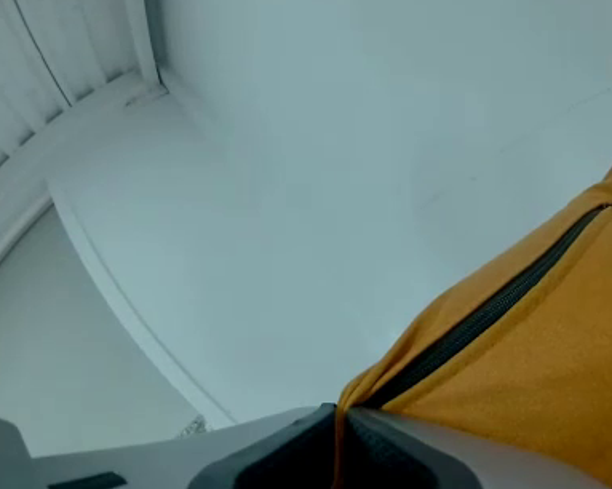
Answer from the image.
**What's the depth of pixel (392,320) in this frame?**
1066 mm.

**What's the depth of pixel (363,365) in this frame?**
1250 mm.

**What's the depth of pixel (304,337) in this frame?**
1239 mm.

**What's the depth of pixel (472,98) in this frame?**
376 mm.

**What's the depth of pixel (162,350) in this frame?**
1101 mm.

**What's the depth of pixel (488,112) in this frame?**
365 mm.

